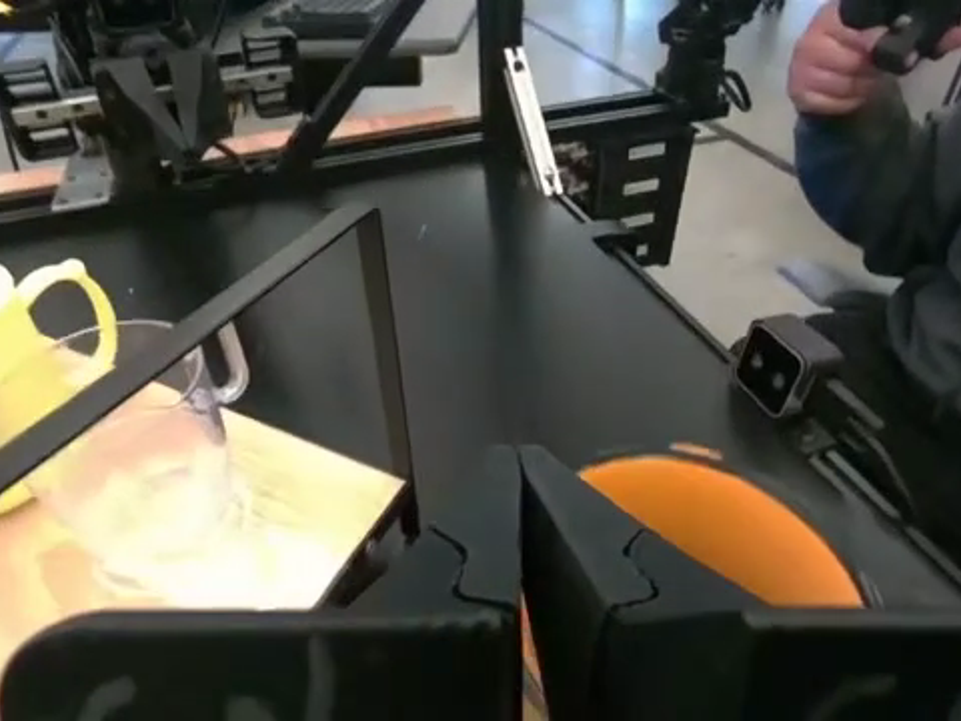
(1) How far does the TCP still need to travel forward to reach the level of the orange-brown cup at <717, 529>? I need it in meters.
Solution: Looks like 0.094 m.
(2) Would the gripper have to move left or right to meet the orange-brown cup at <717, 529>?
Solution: Going by the photo, right.
